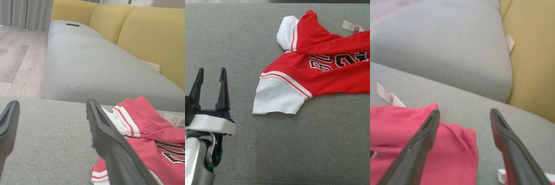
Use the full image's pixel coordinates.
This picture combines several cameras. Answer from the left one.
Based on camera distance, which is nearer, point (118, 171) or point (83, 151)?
point (118, 171)

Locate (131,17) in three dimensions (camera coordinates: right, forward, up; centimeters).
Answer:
(31.6, 149.7, 62.1)

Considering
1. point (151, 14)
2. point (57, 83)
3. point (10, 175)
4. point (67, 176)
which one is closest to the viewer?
point (10, 175)

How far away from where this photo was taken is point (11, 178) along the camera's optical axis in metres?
0.200

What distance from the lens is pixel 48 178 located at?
0.218m

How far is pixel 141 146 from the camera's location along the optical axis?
10.97 inches

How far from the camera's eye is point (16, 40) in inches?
89.77

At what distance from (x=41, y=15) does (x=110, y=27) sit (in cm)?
208.8

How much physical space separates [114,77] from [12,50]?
157.3 cm

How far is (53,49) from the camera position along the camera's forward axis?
1092mm

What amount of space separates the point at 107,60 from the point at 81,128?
1.914 feet

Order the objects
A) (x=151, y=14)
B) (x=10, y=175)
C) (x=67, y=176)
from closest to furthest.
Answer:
(x=10, y=175), (x=67, y=176), (x=151, y=14)

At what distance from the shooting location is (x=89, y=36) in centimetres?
145.3

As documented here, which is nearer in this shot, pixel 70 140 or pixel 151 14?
pixel 70 140

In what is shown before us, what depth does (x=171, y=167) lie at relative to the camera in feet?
0.904

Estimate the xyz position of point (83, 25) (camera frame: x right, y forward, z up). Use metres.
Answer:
(-0.111, 2.114, 0.824)

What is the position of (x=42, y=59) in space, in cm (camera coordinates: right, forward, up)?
(-53.7, 179.9, 36.8)

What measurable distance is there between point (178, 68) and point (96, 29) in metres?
1.582

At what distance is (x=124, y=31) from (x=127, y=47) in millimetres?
188

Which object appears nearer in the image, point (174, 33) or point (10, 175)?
point (10, 175)

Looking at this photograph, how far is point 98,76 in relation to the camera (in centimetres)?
68.9

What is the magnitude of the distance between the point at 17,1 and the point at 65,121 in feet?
11.631

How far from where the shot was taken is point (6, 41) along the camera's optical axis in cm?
210.8
